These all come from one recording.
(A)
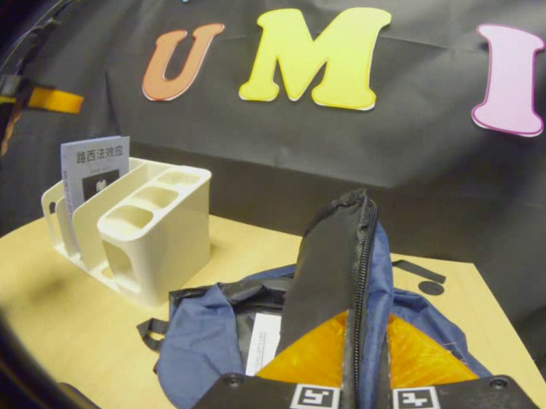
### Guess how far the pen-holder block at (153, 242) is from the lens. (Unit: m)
approximately 0.373 metres

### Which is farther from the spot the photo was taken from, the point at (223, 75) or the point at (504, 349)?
the point at (223, 75)

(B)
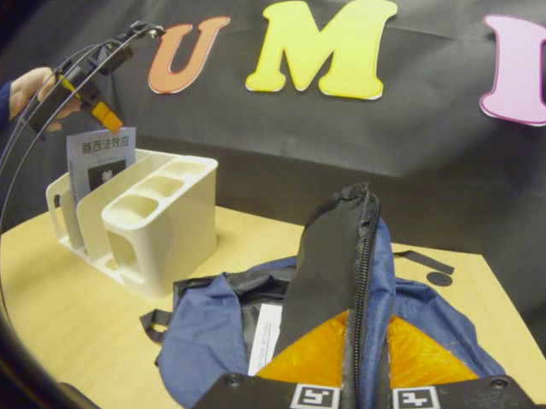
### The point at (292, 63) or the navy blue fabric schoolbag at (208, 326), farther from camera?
the point at (292, 63)

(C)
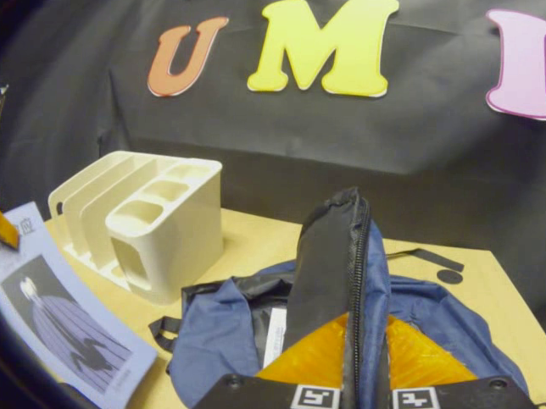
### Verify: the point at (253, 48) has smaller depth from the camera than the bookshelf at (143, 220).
no

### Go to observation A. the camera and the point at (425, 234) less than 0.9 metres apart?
yes

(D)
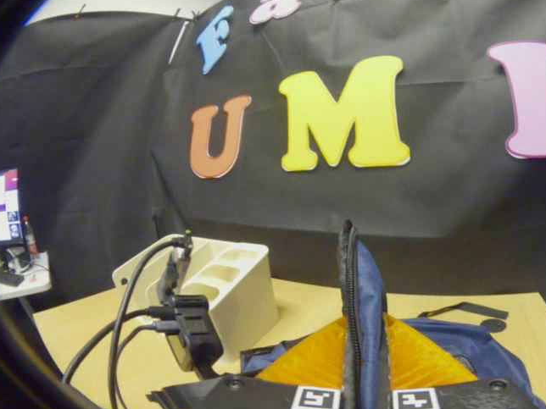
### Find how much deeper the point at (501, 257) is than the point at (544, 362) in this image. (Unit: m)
approximately 0.226 metres

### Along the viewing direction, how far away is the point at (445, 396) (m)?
approximately 0.047 metres

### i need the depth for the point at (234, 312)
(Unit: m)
approximately 0.431 metres

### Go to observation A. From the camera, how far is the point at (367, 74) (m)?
approximately 0.536 metres

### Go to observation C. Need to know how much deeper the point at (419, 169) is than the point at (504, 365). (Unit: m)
approximately 0.344 metres

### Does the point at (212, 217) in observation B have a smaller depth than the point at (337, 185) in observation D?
yes

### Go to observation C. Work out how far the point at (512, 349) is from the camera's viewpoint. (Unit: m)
approximately 0.224 metres

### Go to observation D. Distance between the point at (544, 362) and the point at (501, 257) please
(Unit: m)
approximately 0.291 metres

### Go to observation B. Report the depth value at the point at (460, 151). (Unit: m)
approximately 0.469 metres

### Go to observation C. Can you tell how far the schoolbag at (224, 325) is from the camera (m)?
approximately 0.316 metres

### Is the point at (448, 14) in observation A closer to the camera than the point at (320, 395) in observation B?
no

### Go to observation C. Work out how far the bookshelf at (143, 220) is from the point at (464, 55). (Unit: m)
approximately 0.706 metres

